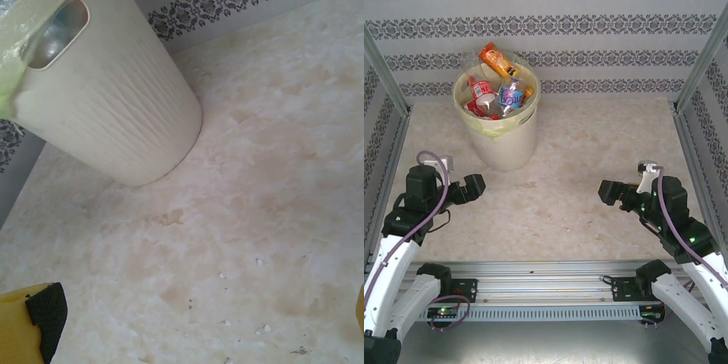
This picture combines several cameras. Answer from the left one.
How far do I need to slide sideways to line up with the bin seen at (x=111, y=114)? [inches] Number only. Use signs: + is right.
-4.8

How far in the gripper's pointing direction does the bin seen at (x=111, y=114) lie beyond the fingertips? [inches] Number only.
12.1

